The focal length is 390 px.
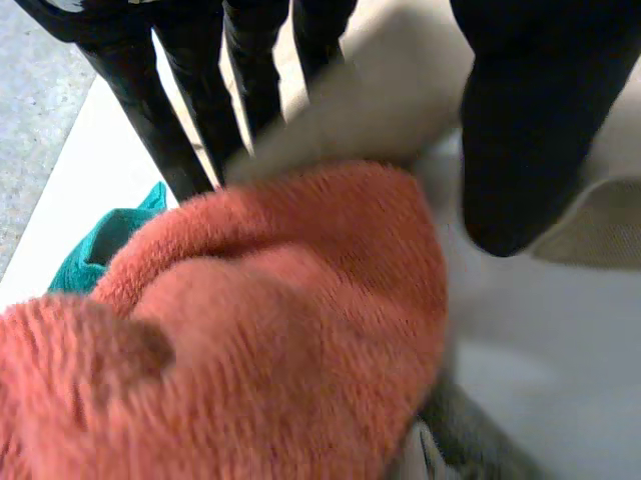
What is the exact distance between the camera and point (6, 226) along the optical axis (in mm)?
545

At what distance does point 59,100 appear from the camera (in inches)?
21.55

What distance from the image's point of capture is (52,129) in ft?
1.807

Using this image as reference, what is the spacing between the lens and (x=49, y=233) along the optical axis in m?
0.500

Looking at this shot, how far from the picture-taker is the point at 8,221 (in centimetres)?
54.4

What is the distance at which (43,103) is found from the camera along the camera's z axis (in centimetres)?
53.6

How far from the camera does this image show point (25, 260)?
1.720 ft

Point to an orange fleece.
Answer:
[260, 329]

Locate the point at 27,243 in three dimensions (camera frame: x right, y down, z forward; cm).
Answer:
(-40.5, 0.0, 53.7)

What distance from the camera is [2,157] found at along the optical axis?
1.712 feet
